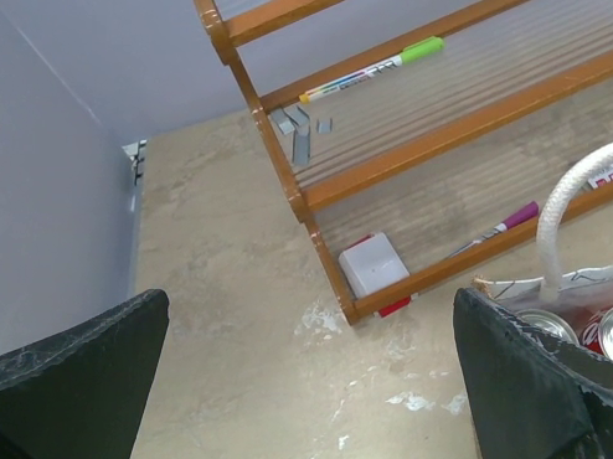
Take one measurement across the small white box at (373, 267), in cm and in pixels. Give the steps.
Actual span ~ 5.3 cm
Opposite edges: (361, 242), (383, 286)
Span in pixels = sqrt((383 - 361)**2 + (286 - 242)**2) = 49 px
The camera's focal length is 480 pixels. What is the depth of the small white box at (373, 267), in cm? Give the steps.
Depth = focal length * actual span / span in pixels = 480 * 5.3 / 49 = 51.9 cm
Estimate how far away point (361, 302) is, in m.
0.468
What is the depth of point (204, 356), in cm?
50.4
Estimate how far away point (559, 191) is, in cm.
25.6
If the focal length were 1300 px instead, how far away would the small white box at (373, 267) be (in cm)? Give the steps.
Depth = focal length * actual span / span in pixels = 1300 * 5.3 / 49 = 140.6 cm
